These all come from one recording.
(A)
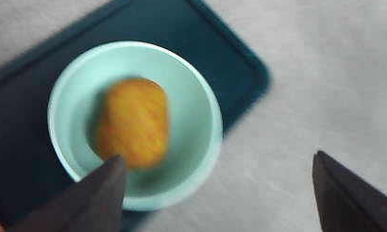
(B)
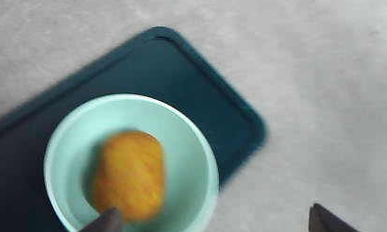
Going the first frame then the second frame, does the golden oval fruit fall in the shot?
yes
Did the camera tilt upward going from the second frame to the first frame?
no
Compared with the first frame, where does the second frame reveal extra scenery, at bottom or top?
top
